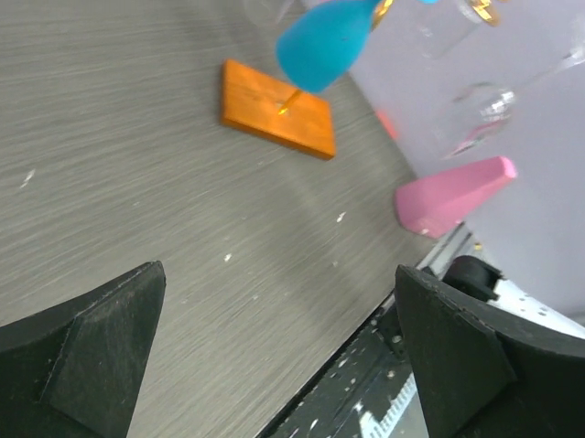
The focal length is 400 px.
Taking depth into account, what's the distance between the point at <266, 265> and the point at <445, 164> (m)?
0.509 m
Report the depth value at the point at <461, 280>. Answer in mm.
568 mm
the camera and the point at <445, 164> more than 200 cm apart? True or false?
False
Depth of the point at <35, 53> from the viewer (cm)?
47.3 cm
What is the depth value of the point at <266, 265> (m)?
0.548 m
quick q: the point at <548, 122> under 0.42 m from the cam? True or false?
False
